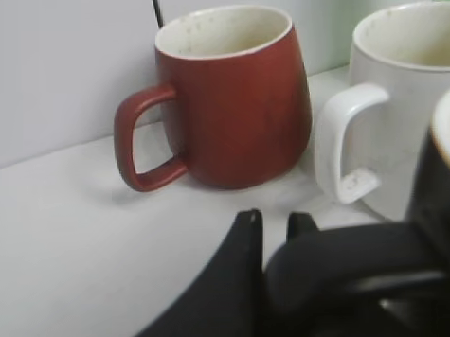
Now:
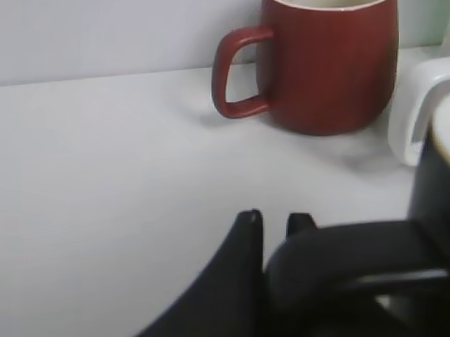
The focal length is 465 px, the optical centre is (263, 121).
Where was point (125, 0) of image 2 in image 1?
[1, 81]
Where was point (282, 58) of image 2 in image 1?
[190, 114]
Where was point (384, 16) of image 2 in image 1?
[286, 53]
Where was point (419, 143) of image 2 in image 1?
[349, 177]
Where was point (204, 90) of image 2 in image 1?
[112, 162]
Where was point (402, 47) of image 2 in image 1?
[310, 76]
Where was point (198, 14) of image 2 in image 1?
[90, 81]
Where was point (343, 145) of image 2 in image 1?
[273, 192]
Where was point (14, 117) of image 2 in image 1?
out of view
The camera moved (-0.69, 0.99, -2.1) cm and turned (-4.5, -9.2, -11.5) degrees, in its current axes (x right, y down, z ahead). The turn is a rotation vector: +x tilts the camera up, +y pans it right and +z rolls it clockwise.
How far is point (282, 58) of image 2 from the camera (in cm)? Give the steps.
In image 1: (190, 114)
Lens distortion: small
Corrected for the turn = (190, 114) rotated by (4.5, 9.2, 11.5) degrees = (271, 71)
Shift in y = 71 - 58 = 13 px
Pixels from centre = 71 - 121 = -50 px
Depth = (focal length · move down - pixels from centre · move ahead) / shift = (465 · 0.99 - (-50) · (-2.1)) / 13 = (460.35 - 105) / 13 = 355.35 / 13 = 27.3 cm
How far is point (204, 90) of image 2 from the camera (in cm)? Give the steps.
In image 1: (112, 162)
Lens distortion: small
Corrected for the turn = (112, 162) rotated by (4.5, 9.2, 11.5) degrees = (190, 102)
Shift in x = 190 - 204 = -14 px
Pixels from centre = 190 - 263 = -73 px
Depth = (focal length · move right - pixels from centre · move ahead) / shift = (465 · (-0.69) - (-73) · (-2.1)) / (-14) = (-320.85 - 153.3) / (-14) = -474.15 / (-14) = 33.9 cm
